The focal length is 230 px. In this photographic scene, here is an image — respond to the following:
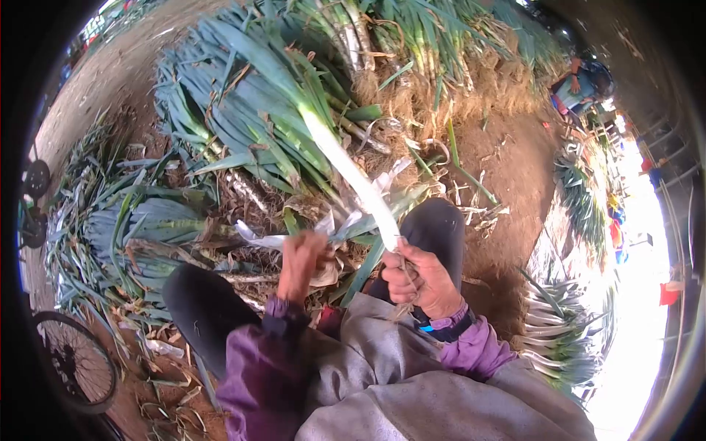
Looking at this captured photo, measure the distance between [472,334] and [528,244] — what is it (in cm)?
102.2

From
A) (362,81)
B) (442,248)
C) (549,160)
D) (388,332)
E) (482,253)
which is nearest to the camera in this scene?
(388,332)

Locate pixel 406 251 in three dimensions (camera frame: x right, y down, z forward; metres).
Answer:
(0.060, 0.033, 0.311)

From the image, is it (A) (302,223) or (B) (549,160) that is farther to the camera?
(B) (549,160)

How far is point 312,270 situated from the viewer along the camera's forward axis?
1.087ft

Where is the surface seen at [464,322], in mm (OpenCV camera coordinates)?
(160, 149, 311)

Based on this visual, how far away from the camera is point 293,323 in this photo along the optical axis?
11.80 inches

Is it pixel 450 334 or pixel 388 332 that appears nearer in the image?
pixel 450 334

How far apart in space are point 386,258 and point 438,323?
0.438 feet

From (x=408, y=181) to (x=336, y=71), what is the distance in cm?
48.4

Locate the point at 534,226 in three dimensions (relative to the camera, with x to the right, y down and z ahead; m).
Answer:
(0.999, -0.007, 1.053)

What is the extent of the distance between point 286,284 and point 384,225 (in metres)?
0.168

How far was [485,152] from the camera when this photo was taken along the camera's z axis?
104.9cm

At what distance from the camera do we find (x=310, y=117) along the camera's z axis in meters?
0.372

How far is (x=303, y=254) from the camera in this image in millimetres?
323

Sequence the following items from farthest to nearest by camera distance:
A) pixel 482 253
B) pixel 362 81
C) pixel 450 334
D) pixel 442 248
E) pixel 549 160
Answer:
1. pixel 549 160
2. pixel 482 253
3. pixel 362 81
4. pixel 442 248
5. pixel 450 334

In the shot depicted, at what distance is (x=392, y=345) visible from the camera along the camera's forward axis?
1.104ft

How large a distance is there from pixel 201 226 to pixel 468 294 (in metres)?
0.973

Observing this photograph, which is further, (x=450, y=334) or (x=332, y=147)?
(x=332, y=147)

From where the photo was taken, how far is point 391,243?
1.072 feet

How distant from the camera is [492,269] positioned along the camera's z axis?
34.35 inches

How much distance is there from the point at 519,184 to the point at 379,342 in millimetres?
1214

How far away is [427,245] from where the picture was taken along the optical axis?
1.394ft
